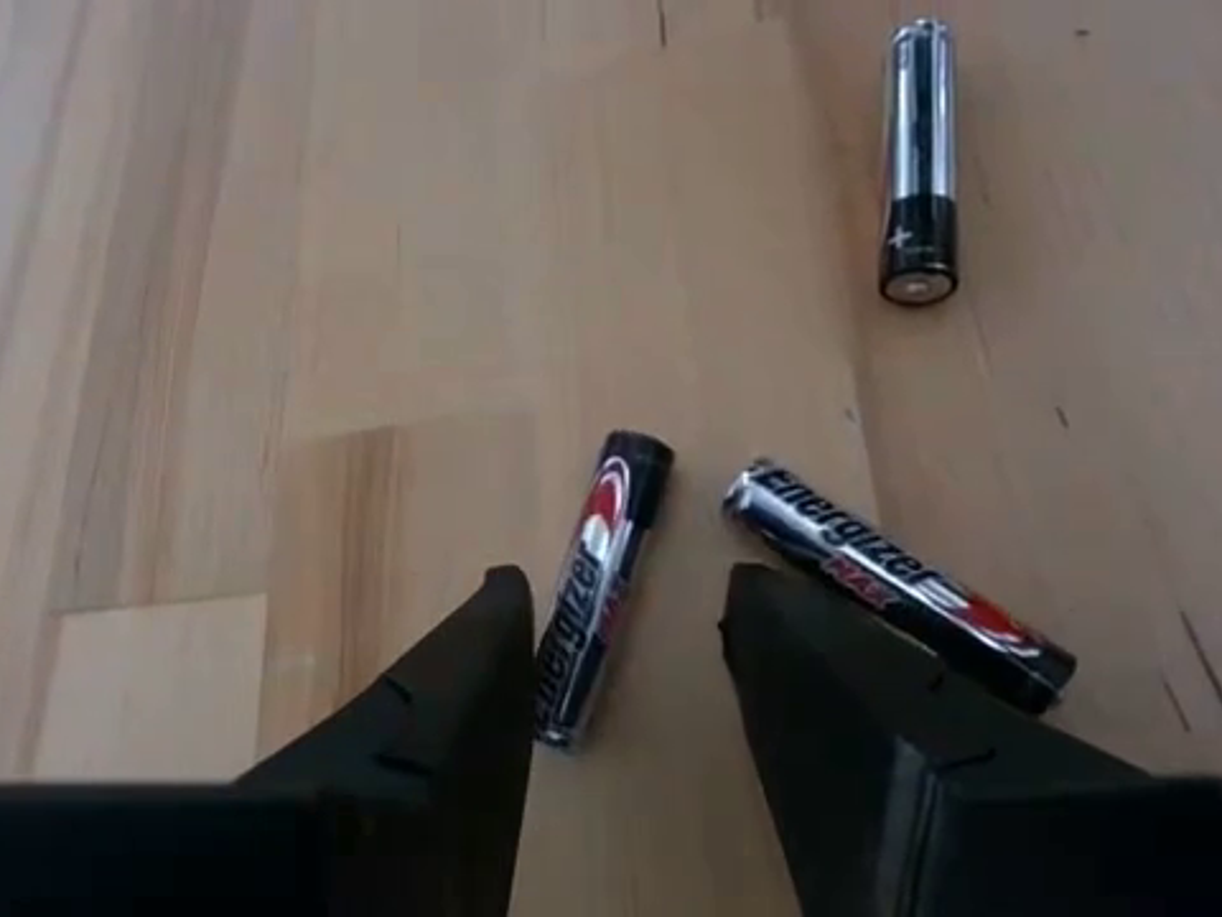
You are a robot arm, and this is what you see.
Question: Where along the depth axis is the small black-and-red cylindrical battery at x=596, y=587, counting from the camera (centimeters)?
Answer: The camera is 10.8 cm from the small black-and-red cylindrical battery at x=596, y=587.

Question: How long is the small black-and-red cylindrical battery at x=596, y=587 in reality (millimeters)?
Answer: Roughly 43 mm at its longest.

